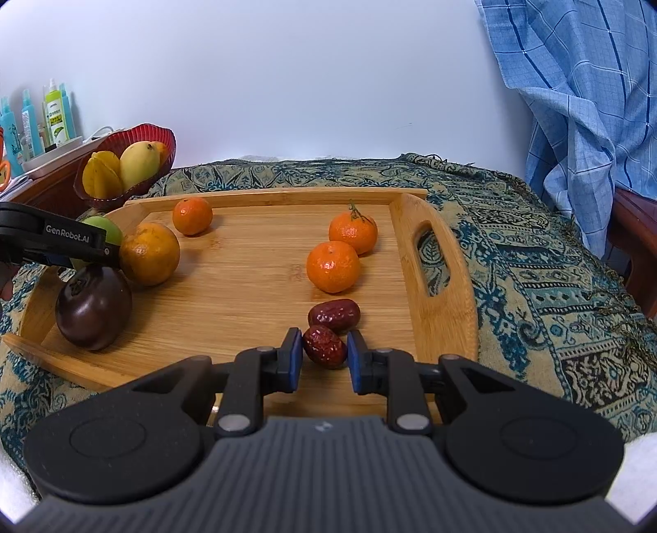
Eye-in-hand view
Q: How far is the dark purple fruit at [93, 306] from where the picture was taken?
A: Roughly 15.5 centimetres
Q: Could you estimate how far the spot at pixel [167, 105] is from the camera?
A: Roughly 58.7 centimetres
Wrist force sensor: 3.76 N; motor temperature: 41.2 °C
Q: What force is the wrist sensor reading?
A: The wrist force sensor reads 3.76 N.
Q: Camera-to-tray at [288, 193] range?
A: Roughly 32.4 centimetres
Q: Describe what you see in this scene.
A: A wooden tray holding several fruits sits on a patterned cloth, with a black gripper in the foreground. Behind it are a red bowl of fruit, some bottles and a plain pale wall. Another black device reaches in from the left.
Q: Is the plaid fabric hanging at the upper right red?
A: No, it's blue.
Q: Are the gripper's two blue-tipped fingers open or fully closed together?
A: Open, with a gap between them.
